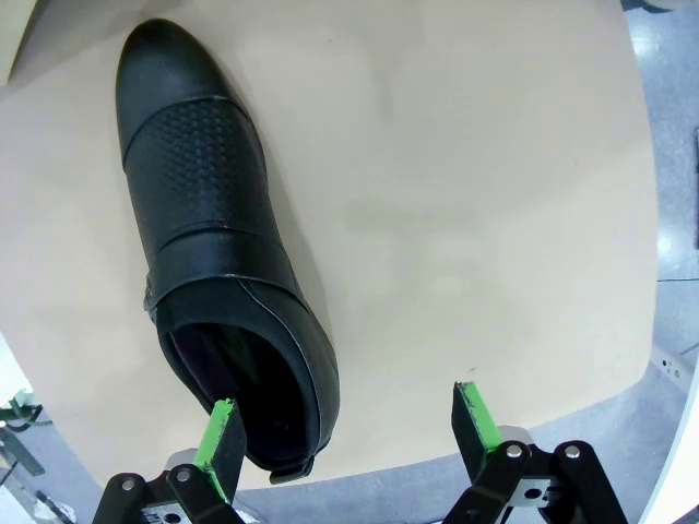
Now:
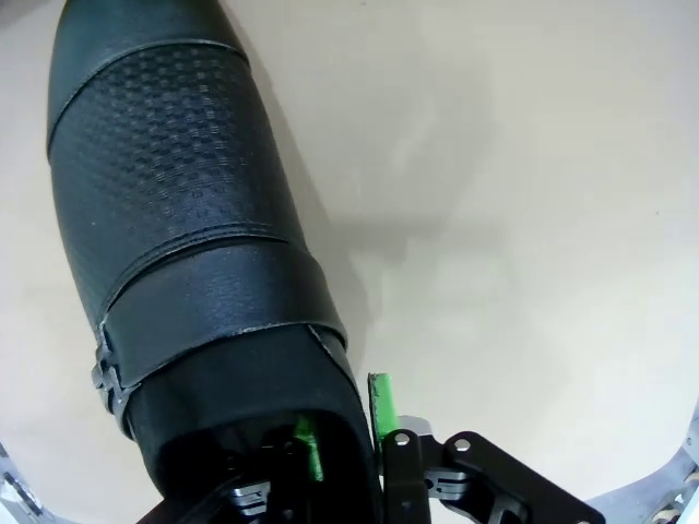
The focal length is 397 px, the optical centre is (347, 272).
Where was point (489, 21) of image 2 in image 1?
[416, 38]
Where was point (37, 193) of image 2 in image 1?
[90, 202]
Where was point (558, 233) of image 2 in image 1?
[488, 185]
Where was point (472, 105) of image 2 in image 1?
[409, 102]
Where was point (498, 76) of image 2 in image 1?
[426, 78]
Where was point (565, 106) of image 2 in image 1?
[481, 91]
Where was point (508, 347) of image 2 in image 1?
[463, 276]
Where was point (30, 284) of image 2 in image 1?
[87, 275]
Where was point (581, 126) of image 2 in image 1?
[496, 104]
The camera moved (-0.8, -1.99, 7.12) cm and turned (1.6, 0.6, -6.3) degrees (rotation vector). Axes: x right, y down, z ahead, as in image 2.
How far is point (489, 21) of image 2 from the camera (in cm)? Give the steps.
In image 1: (416, 38)
Lens distortion: too large to triangulate
Depth by eye ~ 14.2 cm
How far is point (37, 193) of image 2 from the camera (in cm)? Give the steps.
In image 1: (90, 202)
Lens distortion: too large to triangulate
Depth by eye ~ 17.1 cm
